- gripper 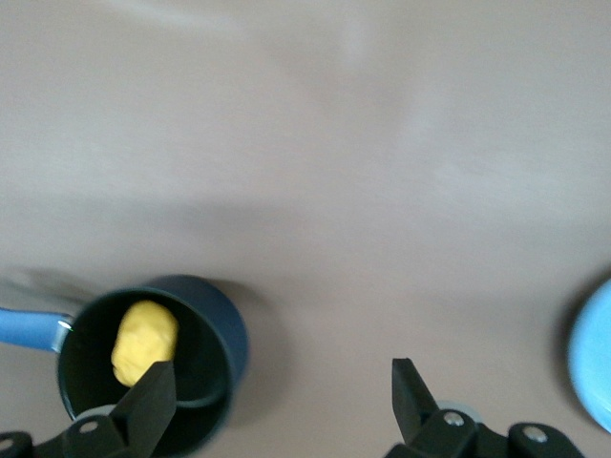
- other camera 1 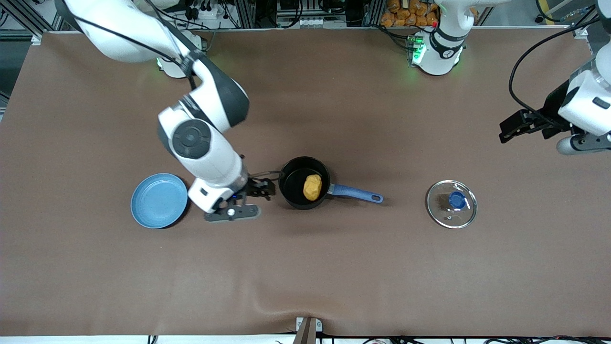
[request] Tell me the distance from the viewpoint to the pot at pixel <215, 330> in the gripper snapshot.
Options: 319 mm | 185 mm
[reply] 319 mm
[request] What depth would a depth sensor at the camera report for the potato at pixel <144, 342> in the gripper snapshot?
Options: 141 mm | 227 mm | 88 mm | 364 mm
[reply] 364 mm
